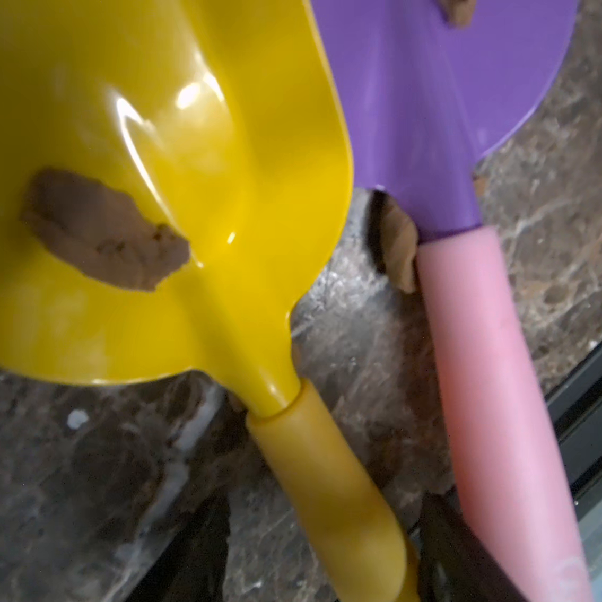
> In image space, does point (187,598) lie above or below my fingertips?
Below.
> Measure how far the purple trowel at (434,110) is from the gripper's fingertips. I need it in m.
0.094 m.
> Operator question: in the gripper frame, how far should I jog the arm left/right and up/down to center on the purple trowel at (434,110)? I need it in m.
0.024 m right; 0.089 m up.
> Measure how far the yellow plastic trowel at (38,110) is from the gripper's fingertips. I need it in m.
0.100 m.
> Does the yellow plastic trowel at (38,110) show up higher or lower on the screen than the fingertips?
Higher.
